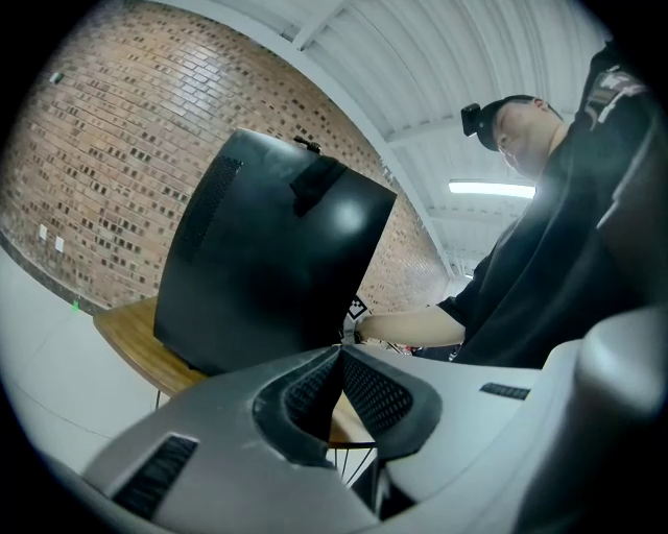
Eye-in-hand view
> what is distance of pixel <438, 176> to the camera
2019 millimetres
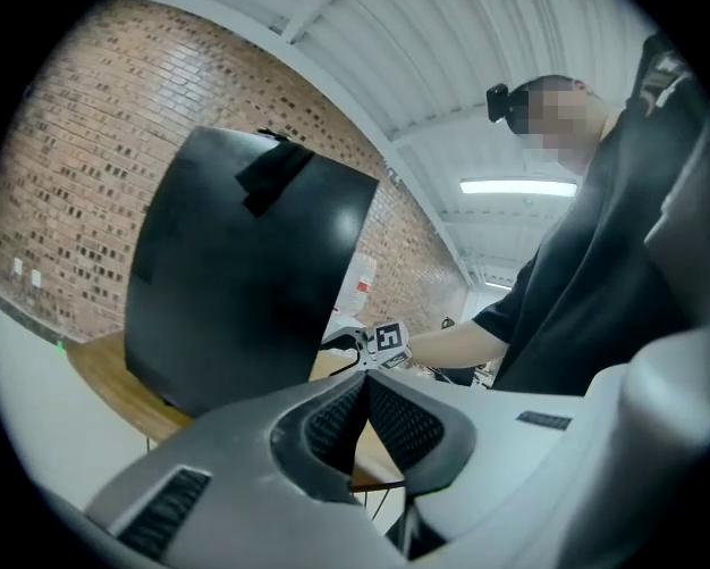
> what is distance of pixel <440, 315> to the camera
3792 millimetres
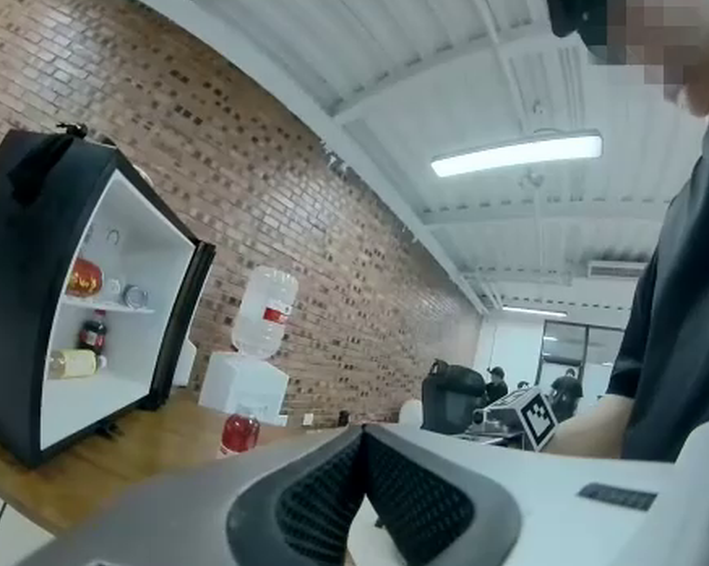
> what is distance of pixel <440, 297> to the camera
3661 millimetres
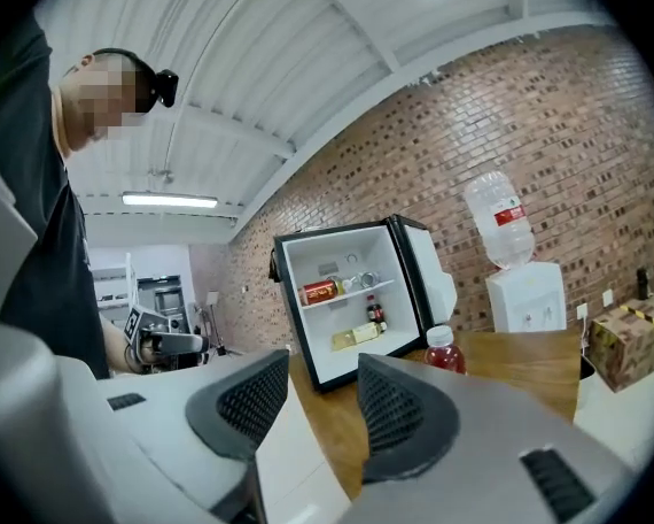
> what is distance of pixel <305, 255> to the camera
676 millimetres
